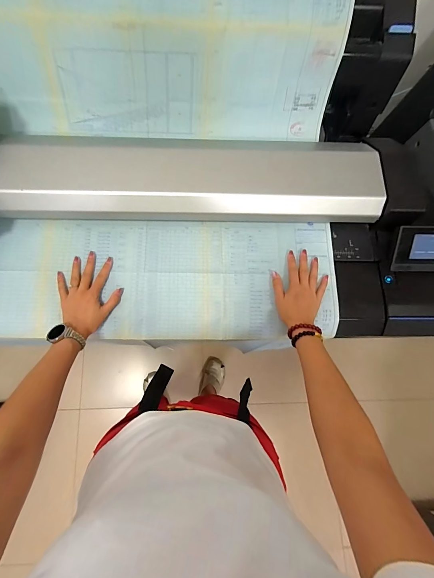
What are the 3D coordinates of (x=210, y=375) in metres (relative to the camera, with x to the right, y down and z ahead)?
(-0.043, 0.427, 1.417)

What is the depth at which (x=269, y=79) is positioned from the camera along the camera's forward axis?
629 mm

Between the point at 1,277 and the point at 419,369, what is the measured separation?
2.039m

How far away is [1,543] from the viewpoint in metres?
0.266

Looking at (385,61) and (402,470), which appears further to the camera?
(402,470)

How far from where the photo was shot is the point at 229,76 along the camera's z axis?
0.618 m

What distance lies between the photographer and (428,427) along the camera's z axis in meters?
1.718

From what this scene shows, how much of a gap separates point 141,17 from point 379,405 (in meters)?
2.178

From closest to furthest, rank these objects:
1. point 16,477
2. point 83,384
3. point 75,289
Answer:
point 16,477 < point 75,289 < point 83,384

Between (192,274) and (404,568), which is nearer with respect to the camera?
(404,568)

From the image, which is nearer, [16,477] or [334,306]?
[16,477]

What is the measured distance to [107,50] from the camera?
553 millimetres

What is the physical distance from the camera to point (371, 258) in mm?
683

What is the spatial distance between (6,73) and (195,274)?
61.1cm

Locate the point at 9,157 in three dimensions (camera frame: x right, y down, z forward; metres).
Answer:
(-0.452, -0.287, 0.553)

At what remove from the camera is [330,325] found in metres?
0.640

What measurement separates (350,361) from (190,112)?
1813 millimetres

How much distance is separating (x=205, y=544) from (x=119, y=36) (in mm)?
799

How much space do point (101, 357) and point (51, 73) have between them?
1.224 meters

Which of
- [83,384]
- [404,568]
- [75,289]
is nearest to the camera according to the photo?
[404,568]

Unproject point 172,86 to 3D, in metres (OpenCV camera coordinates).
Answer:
(-0.105, -0.467, 0.611)

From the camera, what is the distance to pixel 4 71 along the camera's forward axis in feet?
1.805

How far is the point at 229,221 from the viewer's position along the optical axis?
65.0 centimetres
